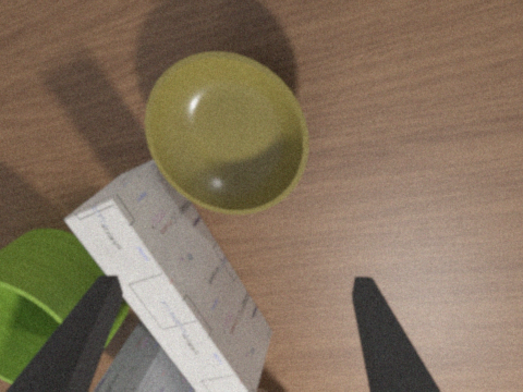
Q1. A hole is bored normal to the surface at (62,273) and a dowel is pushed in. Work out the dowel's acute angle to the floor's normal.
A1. 88°

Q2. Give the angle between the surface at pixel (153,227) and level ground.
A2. 90°

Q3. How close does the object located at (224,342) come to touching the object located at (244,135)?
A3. 1.0 centimetres

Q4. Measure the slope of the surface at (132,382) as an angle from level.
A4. 90°

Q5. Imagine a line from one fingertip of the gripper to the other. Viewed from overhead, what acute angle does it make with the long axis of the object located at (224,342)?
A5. 62°

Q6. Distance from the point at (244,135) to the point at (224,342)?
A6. 13.0 centimetres

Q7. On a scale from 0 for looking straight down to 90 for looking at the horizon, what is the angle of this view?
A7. 31°

